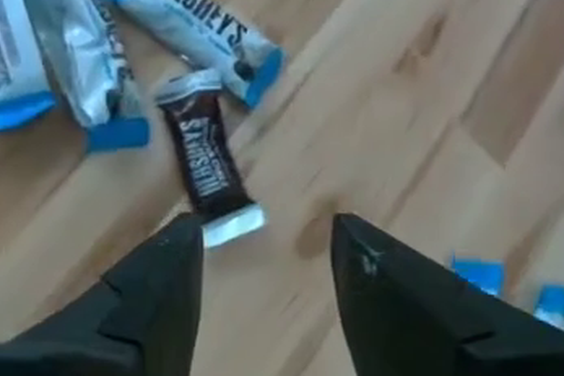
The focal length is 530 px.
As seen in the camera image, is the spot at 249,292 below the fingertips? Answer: yes
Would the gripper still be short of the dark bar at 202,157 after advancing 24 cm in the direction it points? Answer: no
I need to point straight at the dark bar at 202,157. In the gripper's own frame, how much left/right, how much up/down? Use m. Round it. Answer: 0.02 m left and 0.03 m down
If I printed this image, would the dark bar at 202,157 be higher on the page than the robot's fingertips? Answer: yes
